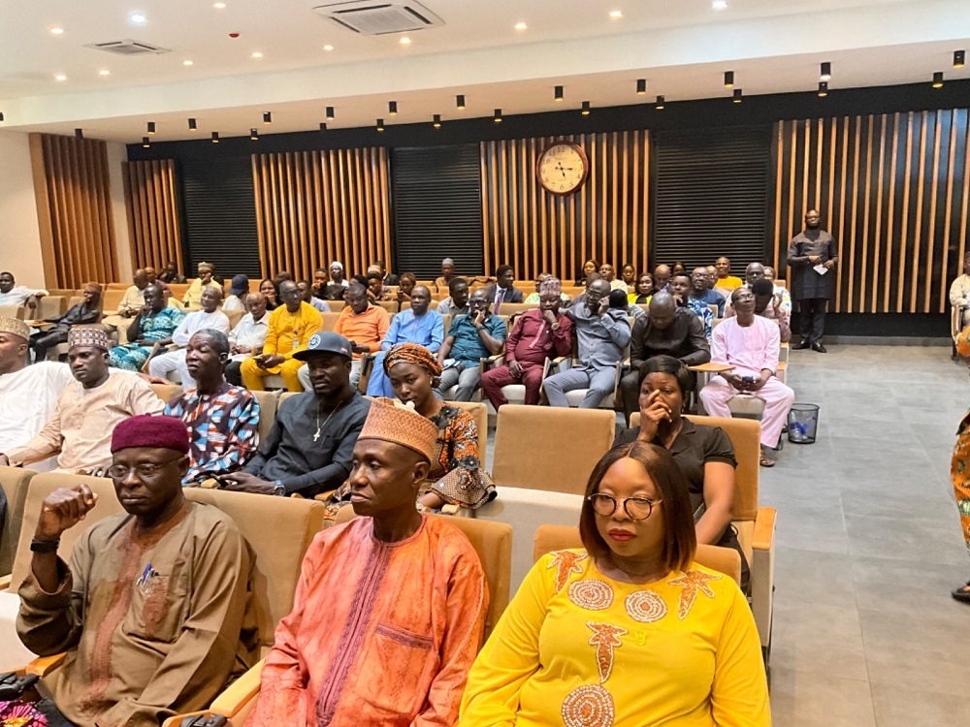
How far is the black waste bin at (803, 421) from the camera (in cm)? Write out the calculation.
Opposite edges: (803, 402), (803, 444)
Physical size ~ 31.8 cm
Apparent size = 444 - 402 = 42 px
Focal length ~ 760 px
Depth = focal length * physical size / apparent size = 760 * 31.8 / 42 = 575.4 cm
